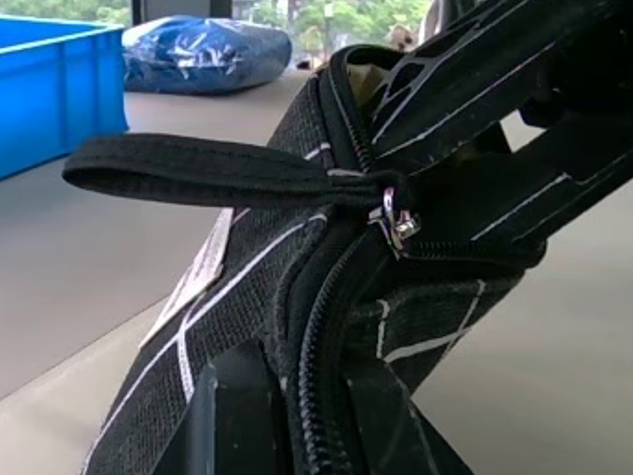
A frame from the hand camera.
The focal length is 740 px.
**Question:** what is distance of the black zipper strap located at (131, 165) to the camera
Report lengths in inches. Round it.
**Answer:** 4 inches.

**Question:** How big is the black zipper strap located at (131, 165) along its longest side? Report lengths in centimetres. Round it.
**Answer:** 5 centimetres.

